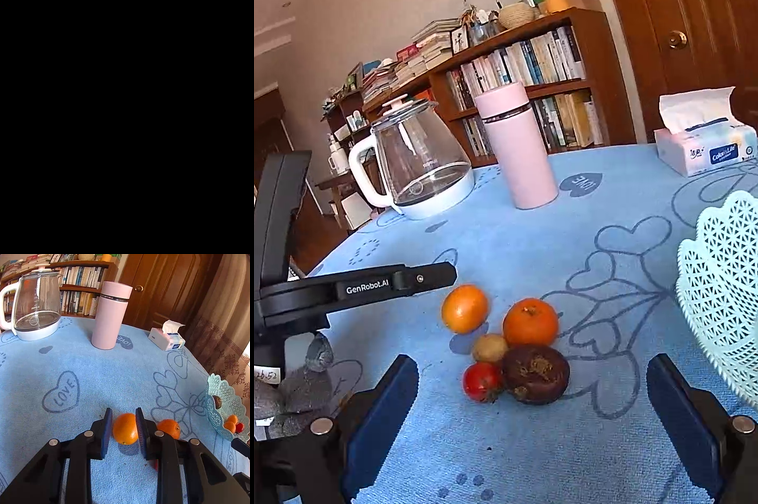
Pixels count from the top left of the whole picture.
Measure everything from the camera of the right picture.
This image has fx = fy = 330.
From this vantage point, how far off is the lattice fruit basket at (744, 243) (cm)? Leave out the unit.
19.5
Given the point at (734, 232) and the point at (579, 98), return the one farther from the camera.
point at (579, 98)
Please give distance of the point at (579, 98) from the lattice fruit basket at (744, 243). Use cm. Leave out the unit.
103.5
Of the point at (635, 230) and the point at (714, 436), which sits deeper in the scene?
point at (635, 230)
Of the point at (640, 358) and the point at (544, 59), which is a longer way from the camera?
point at (544, 59)
